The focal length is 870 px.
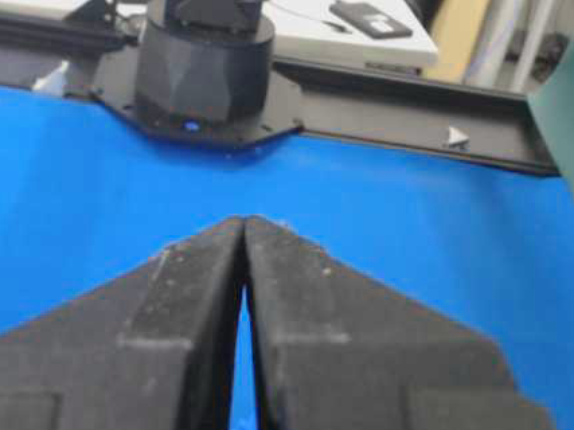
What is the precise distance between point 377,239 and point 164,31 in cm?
24.5

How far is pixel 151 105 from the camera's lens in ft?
2.53

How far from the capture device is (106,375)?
0.293 ft

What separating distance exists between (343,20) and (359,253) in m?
0.59

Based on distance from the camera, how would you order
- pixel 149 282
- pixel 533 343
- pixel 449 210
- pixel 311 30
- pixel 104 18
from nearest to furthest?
pixel 149 282, pixel 533 343, pixel 449 210, pixel 104 18, pixel 311 30

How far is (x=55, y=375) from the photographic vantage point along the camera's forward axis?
0.295ft

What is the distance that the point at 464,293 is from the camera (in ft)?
2.18

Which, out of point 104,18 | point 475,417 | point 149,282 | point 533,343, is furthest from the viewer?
point 104,18

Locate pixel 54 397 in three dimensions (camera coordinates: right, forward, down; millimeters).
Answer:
(-23, 86, 18)

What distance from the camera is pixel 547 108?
0.77 meters

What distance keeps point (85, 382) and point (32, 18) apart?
0.89m

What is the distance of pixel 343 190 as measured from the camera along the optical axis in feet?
2.50

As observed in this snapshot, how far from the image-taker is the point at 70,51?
896 mm

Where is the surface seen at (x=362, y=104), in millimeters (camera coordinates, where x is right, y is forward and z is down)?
(79, 922, -117)

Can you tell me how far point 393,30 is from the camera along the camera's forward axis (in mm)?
1177

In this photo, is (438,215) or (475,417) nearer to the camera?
(475,417)

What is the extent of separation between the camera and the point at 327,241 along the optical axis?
2.254ft

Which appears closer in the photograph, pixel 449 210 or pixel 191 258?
pixel 191 258

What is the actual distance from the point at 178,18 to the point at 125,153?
0.12 metres

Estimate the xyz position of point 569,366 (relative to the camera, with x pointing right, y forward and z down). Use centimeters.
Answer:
(19.5, 61.5, 10.5)

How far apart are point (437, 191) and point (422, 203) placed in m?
0.03

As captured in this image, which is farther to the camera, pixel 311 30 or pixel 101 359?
pixel 311 30

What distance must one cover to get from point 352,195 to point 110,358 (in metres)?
0.67
